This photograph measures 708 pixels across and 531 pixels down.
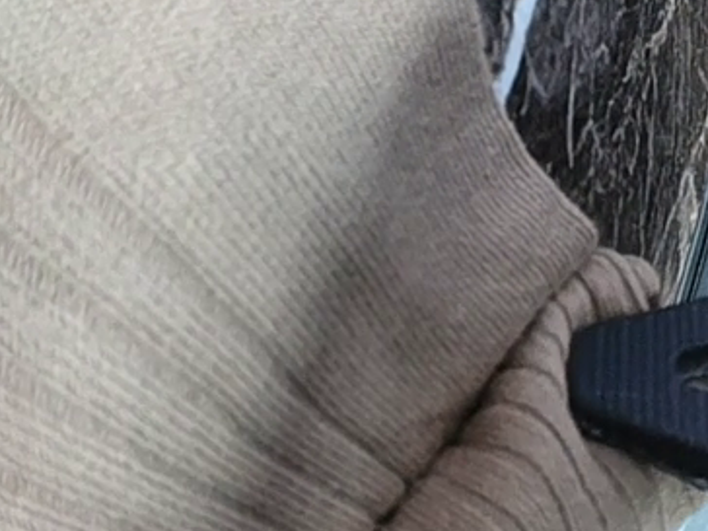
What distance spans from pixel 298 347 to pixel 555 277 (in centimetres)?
4.1

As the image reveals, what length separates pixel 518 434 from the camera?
0.254 ft

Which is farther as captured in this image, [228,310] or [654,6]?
[654,6]

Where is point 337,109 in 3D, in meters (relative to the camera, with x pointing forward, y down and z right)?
(0.063, -0.015, -0.002)

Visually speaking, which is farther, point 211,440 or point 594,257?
point 594,257

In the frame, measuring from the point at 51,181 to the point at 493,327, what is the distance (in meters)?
0.057

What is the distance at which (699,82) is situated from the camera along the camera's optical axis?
15.1 cm

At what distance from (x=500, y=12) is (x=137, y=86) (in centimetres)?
5.2

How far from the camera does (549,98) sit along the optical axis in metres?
0.095

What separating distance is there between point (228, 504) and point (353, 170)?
3.5 cm

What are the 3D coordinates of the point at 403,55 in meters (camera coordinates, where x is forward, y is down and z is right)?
(0.067, -0.022, 0.005)

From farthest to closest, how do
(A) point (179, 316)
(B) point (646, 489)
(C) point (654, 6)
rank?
(C) point (654, 6)
(B) point (646, 489)
(A) point (179, 316)

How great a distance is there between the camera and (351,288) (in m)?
0.069

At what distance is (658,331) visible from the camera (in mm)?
86

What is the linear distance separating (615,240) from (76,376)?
106 mm

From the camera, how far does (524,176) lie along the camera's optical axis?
0.084 m

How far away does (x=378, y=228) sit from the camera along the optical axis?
70mm

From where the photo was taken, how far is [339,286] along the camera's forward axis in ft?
0.223

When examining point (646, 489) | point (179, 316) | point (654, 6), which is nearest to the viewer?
point (179, 316)

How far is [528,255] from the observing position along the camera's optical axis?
8.5 cm

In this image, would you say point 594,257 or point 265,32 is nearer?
point 265,32

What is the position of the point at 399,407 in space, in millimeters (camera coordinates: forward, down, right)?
(77, 17, 5)

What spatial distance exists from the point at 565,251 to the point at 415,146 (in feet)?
0.100
